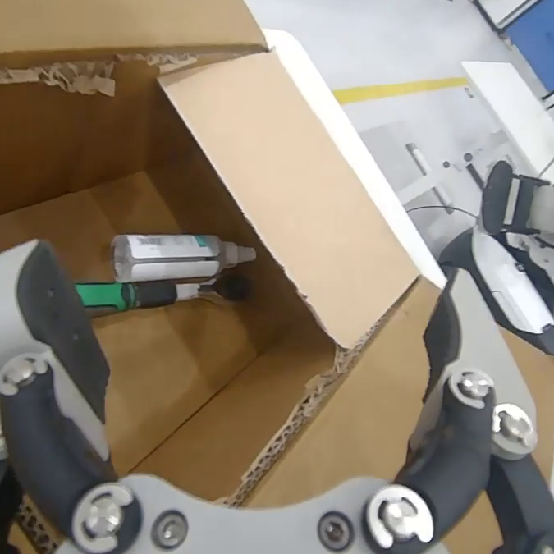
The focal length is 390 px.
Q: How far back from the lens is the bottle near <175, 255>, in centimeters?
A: 32.8 cm
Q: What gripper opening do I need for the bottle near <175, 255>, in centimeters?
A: 3.8 cm
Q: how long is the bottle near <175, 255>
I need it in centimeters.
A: 13.3 cm
